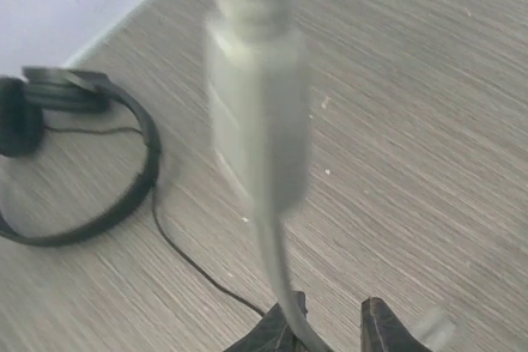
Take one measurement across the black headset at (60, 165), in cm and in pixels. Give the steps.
Physical span ≈ 14.5 cm
Endpoints: (60, 68), (60, 246)
Span in pixels = 246 - 68 = 178 px
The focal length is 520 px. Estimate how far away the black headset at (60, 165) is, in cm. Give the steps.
Distance from the camera = focal length · physical span / span in pixels = 520 · 14.5 / 178 = 42.4 cm
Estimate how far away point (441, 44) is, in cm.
43.1
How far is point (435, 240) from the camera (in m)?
0.36
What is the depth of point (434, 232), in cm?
36.4
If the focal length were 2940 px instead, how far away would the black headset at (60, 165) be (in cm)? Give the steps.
Distance from the camera = focal length · physical span / span in pixels = 2940 · 14.5 / 178 = 239.5 cm
